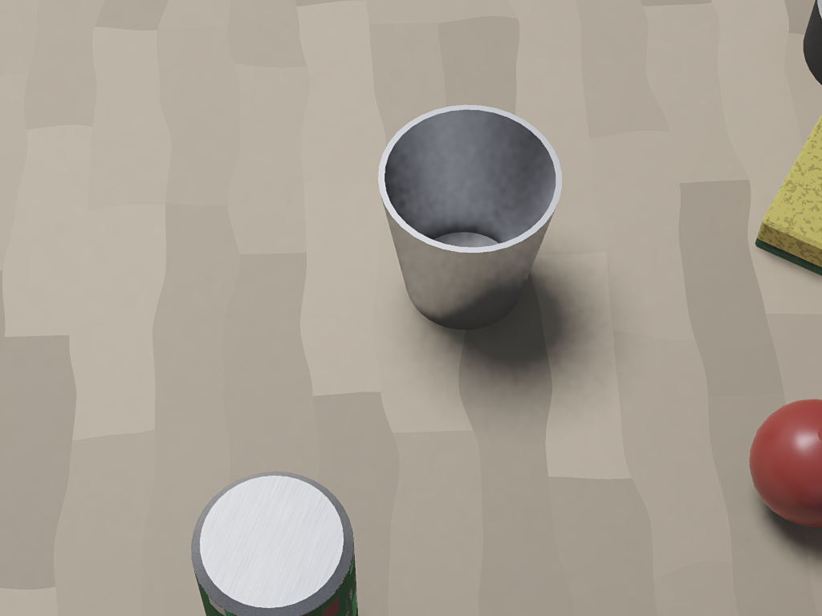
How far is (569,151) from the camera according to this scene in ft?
3.034

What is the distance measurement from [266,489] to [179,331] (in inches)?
7.99

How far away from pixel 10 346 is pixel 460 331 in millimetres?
234

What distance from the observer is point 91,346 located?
85.5 centimetres

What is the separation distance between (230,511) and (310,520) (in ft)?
0.108

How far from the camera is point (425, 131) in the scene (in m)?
0.825

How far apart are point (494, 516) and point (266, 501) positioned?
16.6 cm

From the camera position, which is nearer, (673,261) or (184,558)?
(184,558)

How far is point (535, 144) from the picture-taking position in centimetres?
81.8

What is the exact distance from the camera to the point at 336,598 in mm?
665

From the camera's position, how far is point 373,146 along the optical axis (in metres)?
0.926

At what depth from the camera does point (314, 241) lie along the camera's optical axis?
891 millimetres

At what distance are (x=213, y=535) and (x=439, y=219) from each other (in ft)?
0.888

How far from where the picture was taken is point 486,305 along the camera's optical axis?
0.837 meters

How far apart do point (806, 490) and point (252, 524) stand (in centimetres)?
26.5

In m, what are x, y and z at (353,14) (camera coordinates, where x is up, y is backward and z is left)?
(0.175, -0.979, 0.034)

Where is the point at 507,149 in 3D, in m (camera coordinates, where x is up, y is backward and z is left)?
(0.080, -0.835, -0.049)

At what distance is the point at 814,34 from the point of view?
37.04 inches

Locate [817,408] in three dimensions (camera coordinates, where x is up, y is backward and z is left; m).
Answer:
(-0.048, -0.777, -0.192)
